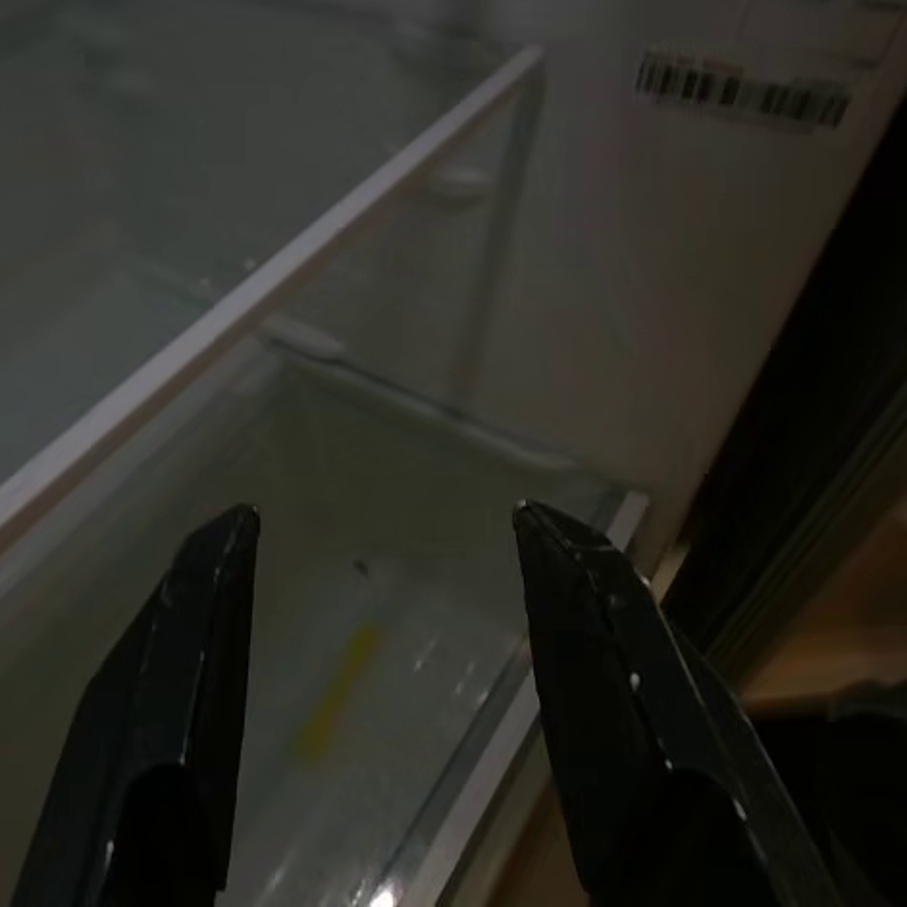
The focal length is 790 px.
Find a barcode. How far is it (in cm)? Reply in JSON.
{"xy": [676, 83], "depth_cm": 27.2}
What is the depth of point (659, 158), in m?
0.30
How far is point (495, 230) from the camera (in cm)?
36.5
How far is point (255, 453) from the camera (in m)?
0.55
